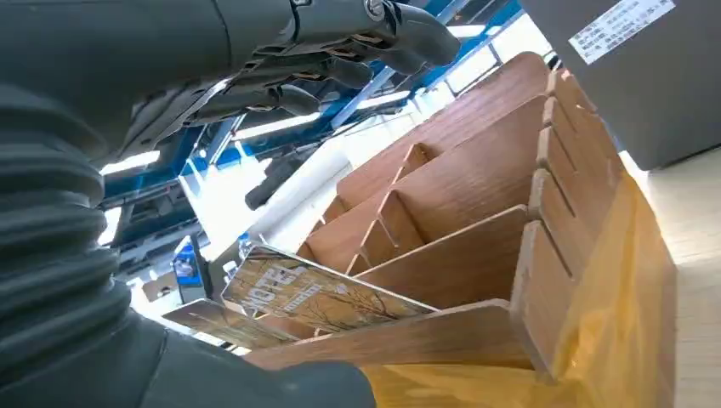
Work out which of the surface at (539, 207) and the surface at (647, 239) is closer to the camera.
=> the surface at (539, 207)
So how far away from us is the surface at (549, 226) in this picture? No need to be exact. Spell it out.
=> four inches
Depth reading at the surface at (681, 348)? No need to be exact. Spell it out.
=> five inches
